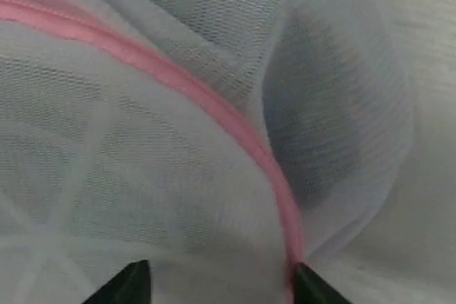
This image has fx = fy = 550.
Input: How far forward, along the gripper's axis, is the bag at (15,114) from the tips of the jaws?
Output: 18 mm
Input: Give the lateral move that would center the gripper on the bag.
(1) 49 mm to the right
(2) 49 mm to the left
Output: (2)
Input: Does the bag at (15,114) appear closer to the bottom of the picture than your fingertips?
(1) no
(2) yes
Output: (1)
